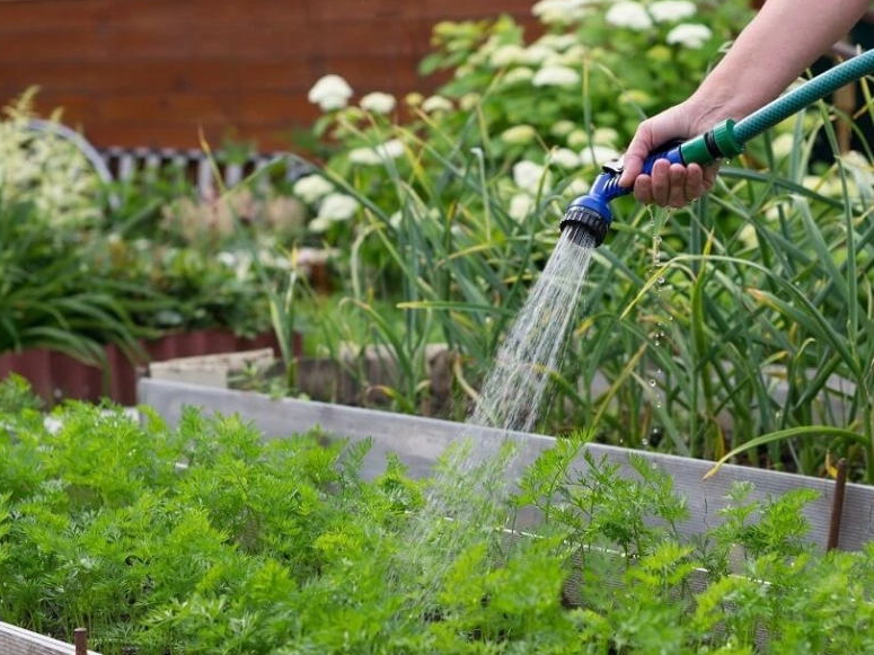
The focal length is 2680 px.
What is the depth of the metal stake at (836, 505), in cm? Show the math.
Endpoints: (843, 458), (831, 551)
Real size ≈ 15.2 cm
Apparent size = √((843 − 831)² + (551 − 458)²) = 94 px
Distance = focal length × real size ÷ apparent size = 2680 × 15.2 ÷ 94 = 433.4 cm
